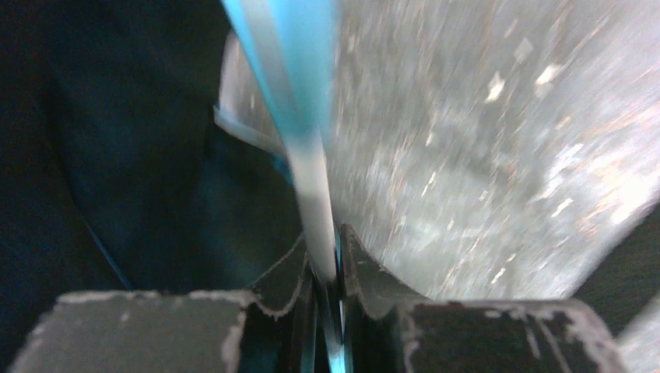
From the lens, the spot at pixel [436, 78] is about 20 cm away.
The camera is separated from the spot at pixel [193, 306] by 3 cm.
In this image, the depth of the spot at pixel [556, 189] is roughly 19 cm.
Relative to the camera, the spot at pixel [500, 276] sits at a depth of 22 cm.
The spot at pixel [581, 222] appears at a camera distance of 19 cm.
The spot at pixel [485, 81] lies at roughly 18 cm from the camera.
